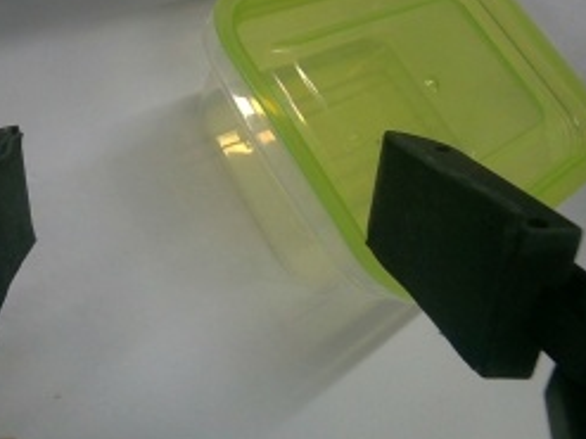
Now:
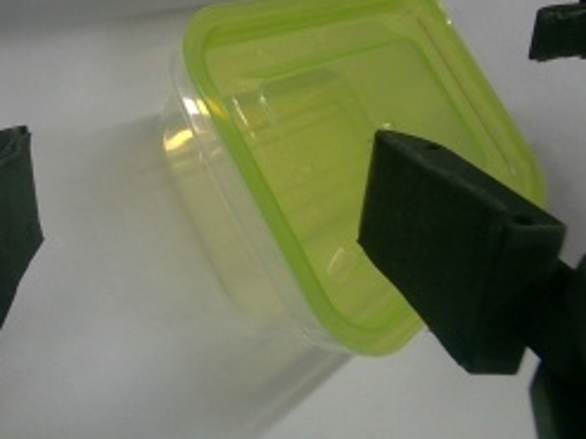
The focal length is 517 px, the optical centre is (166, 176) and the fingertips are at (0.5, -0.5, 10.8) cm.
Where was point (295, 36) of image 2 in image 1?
[329, 4]
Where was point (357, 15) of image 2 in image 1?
out of view
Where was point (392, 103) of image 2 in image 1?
[438, 64]
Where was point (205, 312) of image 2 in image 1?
[255, 277]
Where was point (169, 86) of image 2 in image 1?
[207, 64]
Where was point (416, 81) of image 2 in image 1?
[462, 40]
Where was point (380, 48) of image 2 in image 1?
[420, 9]
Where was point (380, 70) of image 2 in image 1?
[423, 31]
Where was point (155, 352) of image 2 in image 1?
[204, 317]
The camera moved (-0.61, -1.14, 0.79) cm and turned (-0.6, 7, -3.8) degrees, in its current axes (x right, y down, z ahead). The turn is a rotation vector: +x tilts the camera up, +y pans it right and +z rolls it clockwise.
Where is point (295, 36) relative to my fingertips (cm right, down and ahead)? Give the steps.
Same point in image 1: (329, 4)
Lens distortion: small
Corrected for the turn = (329, 4) rotated by (0.6, -7, 3.8) degrees = (273, 12)
Parallax in y = 12 - 36 = -24 px
Pixels from centre = 12 - 176 = -164 px
Depth = (focal length * move down - pixels from centre * move ahead) / parallax = (517 * (-1.14) - (-164) * 0.79) / (-24) = (-589.38 - (-129.56)) / (-24) = -459.82 / (-24) = 19.2 cm
Right of the camera = (x - centre x) * depth / focal length = (295 - 166) * 19.2 / 517 = 4.8 cm
Down from the camera = (y - centre y) * depth / focal length = (36 - 176) * 19.2 / 517 = -5.2 cm
From the fingertips = (right, down, depth) - fingertips = (4.8, -5.2, 19.2) - (0.5, -0.5, 10.8) = (4.3, -4.7, 8.4) cm
Would the fingertips close on that exact spot? no
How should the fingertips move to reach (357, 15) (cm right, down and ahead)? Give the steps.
Same point in image 1: out of view, so can't triangulate
Estimated depth ≈ 20.1 cm
Right of the camera = (x - centre x) * depth / focal length = (357 - 166) * 20.1 / 517 = 7.4 cm
Down from the camera = (y - centre y) * depth / focal length = (15 - 176) * 20.1 / 517 = -6.3 cm
From the fingertips = (right, down, depth) - fingertips = (7.4, -6.3, 20.1) - (0.5, -0.5, 10.8) = (6.9, -5.8, 9.3) cm
Would the fingertips close on that exact spot? no
